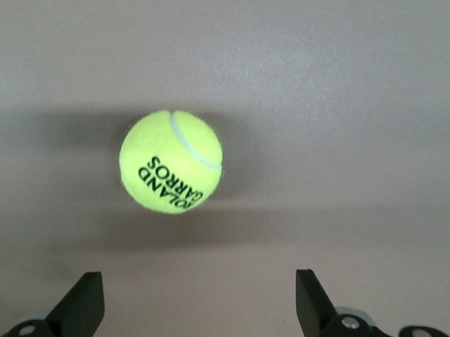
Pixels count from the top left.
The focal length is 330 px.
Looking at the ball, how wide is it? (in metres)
About 0.067 m across.
